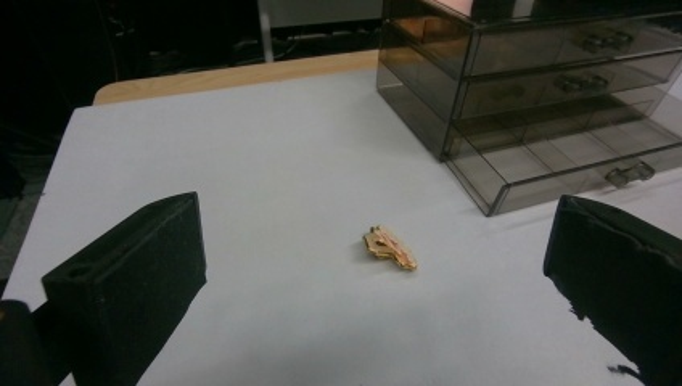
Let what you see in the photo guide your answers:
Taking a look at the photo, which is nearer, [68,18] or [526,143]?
[526,143]

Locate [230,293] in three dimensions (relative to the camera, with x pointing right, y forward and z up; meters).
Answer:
(-0.063, 0.199, -0.057)

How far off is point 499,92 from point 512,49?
0.032 meters

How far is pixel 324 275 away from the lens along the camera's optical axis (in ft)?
0.681

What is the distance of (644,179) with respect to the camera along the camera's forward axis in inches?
10.02

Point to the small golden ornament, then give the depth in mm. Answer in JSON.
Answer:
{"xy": [390, 246], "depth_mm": 213}

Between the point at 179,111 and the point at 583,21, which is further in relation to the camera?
the point at 179,111

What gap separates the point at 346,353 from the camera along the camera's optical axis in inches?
6.91

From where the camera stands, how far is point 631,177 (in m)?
0.254

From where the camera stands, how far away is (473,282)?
20.5 centimetres

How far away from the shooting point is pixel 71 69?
113.7cm

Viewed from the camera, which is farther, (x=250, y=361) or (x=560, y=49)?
(x=560, y=49)

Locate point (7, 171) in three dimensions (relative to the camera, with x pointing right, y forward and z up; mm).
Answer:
(-1052, 1092, 70)

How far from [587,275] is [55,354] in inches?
4.01

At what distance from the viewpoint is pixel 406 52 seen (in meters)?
0.295

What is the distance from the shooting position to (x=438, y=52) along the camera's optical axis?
0.830 ft

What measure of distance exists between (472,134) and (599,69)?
113 millimetres

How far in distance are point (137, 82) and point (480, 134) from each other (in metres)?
0.399
